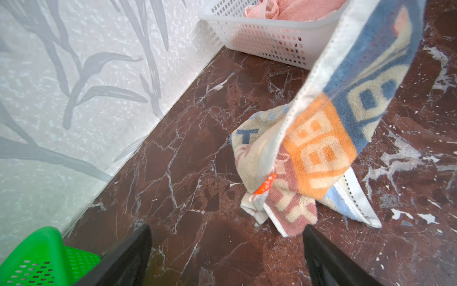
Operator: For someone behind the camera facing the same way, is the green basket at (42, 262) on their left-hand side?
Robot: yes
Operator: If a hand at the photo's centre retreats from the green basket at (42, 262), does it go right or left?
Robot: right
